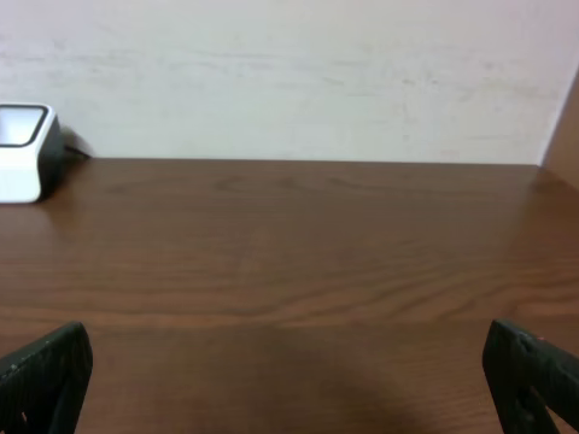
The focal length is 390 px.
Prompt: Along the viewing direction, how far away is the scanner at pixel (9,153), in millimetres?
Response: ~423mm

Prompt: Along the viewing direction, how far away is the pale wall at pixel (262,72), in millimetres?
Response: ~534mm

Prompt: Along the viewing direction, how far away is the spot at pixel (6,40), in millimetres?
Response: ~481mm

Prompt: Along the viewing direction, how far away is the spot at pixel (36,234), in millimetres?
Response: ~397mm

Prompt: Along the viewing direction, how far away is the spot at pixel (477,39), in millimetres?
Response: ~546mm

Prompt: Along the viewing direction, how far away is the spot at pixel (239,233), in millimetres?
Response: ~424mm

